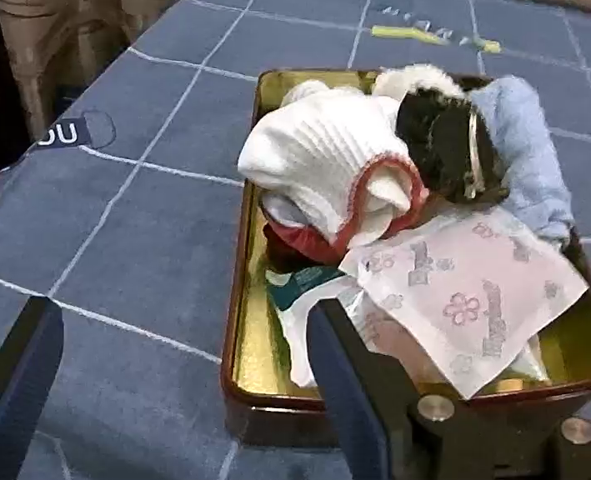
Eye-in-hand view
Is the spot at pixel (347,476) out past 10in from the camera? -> no
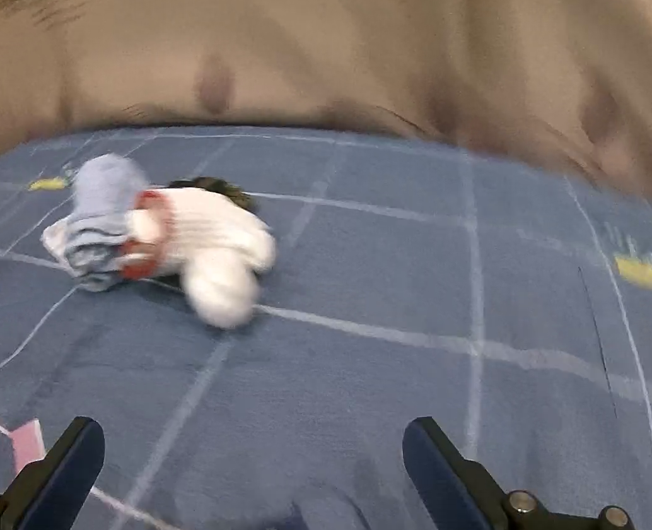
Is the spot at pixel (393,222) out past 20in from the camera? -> no
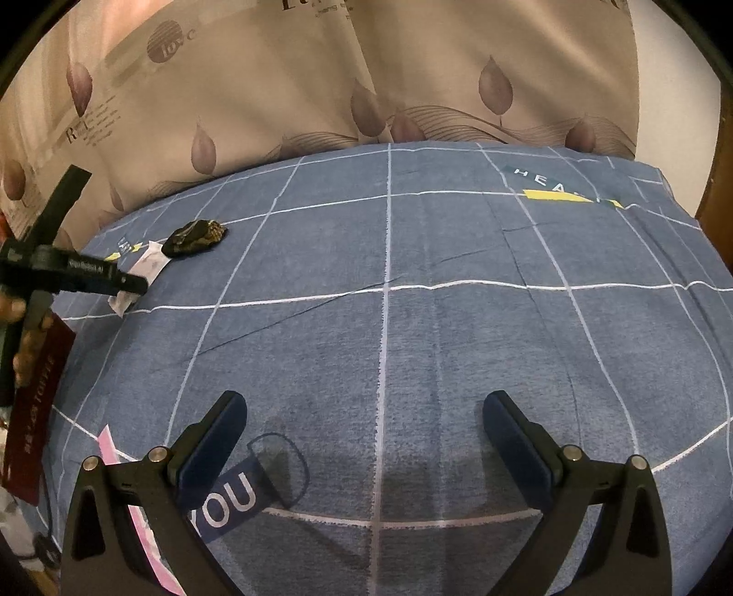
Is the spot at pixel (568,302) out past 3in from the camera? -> yes
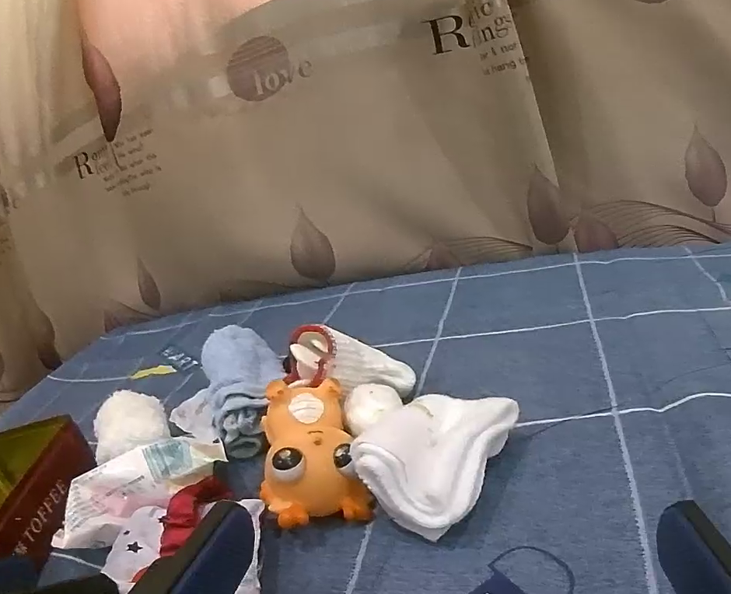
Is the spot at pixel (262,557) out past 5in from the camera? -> yes
